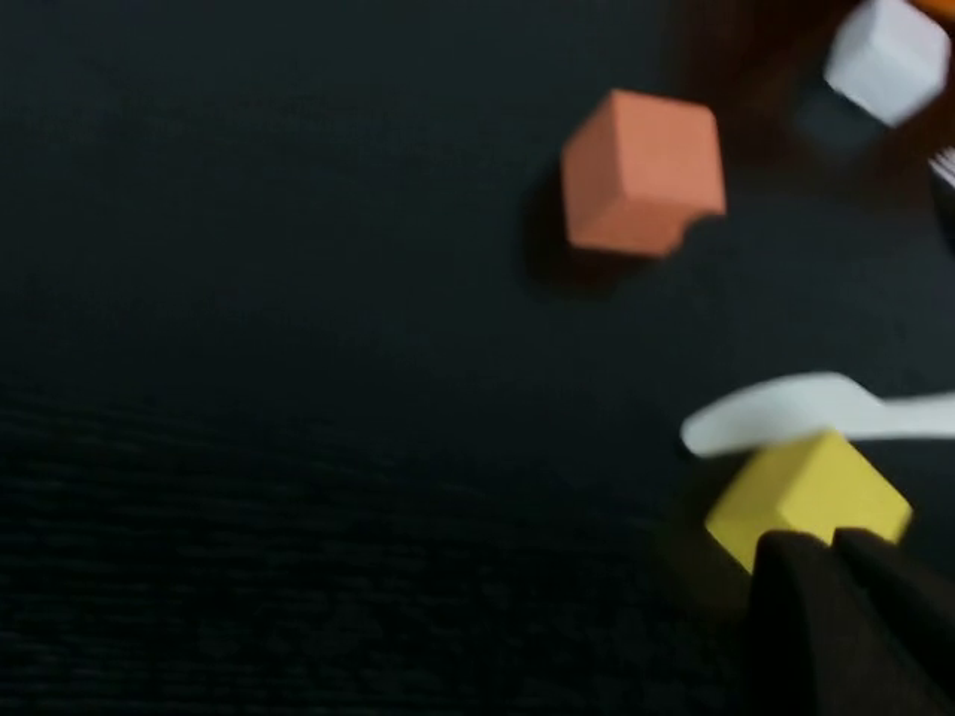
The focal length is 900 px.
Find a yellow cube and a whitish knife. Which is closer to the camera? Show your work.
Yellow cube: pixel (806, 498), depth ≈ 25.1 cm
Whitish knife: pixel (806, 415), depth ≈ 30.0 cm
Comparison: 25.1 < 30.0
Answer: yellow cube
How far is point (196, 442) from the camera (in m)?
0.238
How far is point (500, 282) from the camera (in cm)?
28.9
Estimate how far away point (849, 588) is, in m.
0.093
